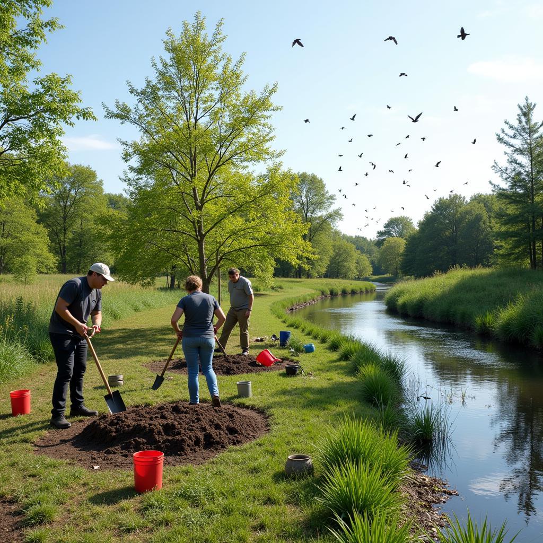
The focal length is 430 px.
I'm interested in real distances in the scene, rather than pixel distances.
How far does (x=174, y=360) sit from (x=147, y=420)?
5.46 metres

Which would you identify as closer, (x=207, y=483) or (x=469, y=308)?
(x=207, y=483)

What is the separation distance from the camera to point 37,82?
43.7 ft

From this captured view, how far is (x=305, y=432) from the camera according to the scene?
5.93m

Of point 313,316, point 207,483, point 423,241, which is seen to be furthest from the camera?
point 423,241

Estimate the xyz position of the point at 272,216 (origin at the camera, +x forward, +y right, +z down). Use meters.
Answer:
(15.67, 0.03, -2.02)

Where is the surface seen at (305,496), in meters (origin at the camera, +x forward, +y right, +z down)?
(4.25, 0.34, 2.24)

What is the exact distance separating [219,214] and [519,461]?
1160 centimetres

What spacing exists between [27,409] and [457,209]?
64388mm

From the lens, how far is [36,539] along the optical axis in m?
3.50

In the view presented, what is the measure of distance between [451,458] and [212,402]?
3777 mm

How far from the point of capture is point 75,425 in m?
6.34

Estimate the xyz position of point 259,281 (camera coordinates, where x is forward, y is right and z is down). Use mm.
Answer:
(17734, -520, 431)

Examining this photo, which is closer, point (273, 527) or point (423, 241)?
point (273, 527)

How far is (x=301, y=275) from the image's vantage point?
70.1 meters

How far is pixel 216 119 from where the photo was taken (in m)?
15.6

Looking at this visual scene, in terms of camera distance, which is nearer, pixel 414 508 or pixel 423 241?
pixel 414 508

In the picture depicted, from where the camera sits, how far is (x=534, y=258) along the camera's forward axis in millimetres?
31422

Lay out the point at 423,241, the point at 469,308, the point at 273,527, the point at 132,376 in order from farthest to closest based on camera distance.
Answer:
1. the point at 423,241
2. the point at 469,308
3. the point at 132,376
4. the point at 273,527

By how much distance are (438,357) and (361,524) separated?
11752mm

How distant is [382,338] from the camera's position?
59.4 feet

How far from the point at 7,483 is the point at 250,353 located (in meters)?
7.89

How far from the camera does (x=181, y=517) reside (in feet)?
12.5
